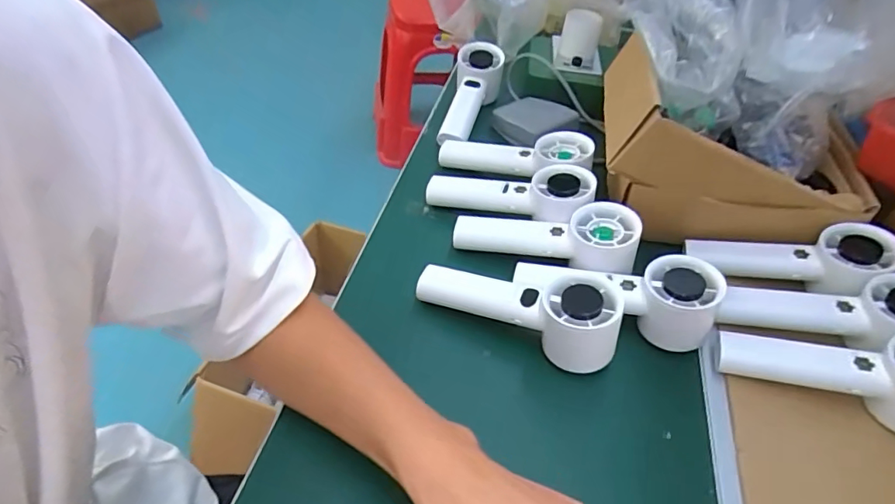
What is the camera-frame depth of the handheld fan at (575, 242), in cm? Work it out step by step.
Opposite edges: (458, 216), (639, 243)
Actual size parallel to the image plane ≈ 16.1 cm
Apparent size = sqrt((639 - 458)^2 + (243 - 216)^2) = 183 px
Focal length ≈ 510 px
Depth = focal length * actual size / apparent size = 510 * 16.1 / 183 = 44.9 cm
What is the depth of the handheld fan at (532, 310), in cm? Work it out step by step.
Opposite edges: (416, 286), (619, 330)
Actual size parallel to the image plane ≈ 16.4 cm
Apparent size = sqrt((619 - 416)^2 + (330 - 286)^2) = 208 px
Depth = focal length * actual size / apparent size = 510 * 16.4 / 208 = 40.2 cm
